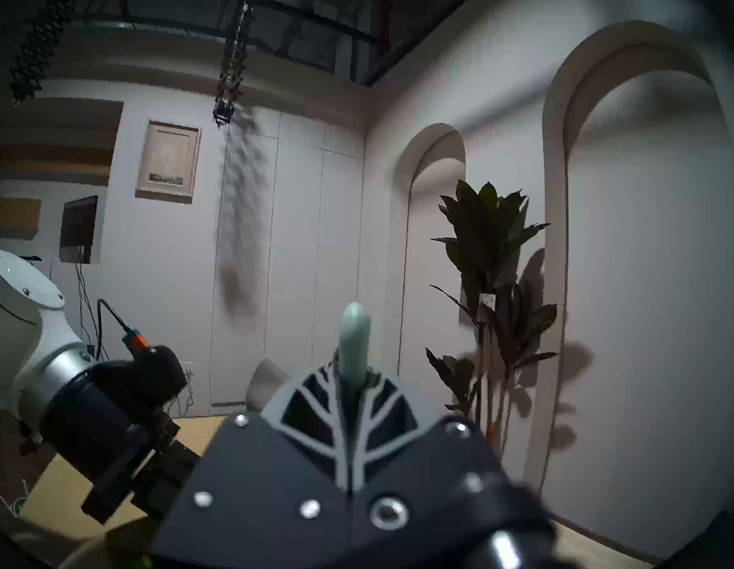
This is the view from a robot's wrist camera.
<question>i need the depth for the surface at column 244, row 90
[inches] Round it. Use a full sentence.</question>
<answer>The surface at column 244, row 90 has a depth from the camera of 88 in.</answer>
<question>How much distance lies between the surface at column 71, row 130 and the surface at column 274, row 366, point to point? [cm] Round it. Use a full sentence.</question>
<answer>The Euclidean distance from the surface at column 71, row 130 to the surface at column 274, row 366 measures 257 cm.</answer>
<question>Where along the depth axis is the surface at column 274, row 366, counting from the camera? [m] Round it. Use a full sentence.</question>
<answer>The estimated depth of the surface at column 274, row 366 from the camera is 2.28 m.</answer>
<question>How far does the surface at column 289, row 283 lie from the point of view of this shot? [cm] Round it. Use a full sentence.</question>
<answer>The surface at column 289, row 283 sits 241 cm from the camera.</answer>
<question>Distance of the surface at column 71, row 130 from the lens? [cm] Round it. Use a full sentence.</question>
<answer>The distance between the lens and the surface at column 71, row 130 is 190 cm.</answer>
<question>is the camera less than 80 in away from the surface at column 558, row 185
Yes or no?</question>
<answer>Yes</answer>
